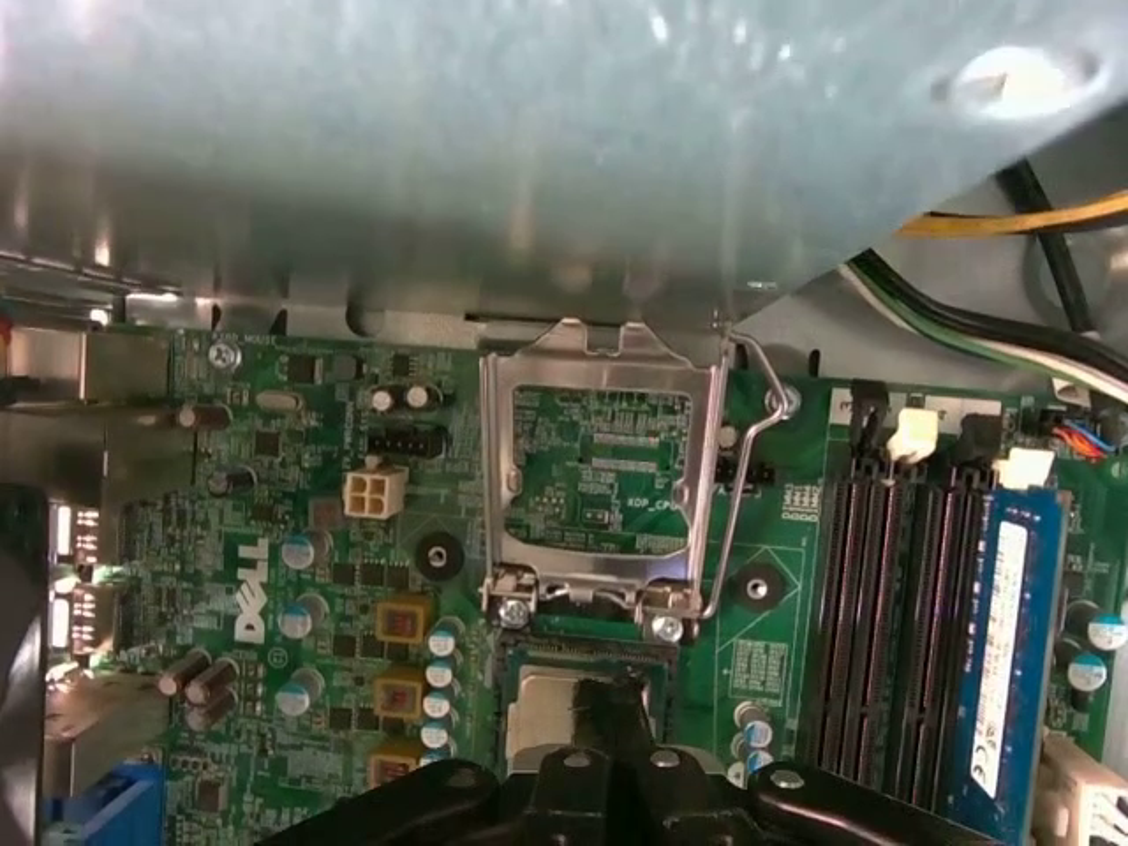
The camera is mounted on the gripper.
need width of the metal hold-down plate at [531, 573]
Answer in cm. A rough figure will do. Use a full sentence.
The metal hold-down plate at [531, 573] has a width of 5 cm.
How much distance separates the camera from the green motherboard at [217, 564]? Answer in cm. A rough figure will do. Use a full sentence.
The camera is separated from the green motherboard at [217, 564] by 17 cm.
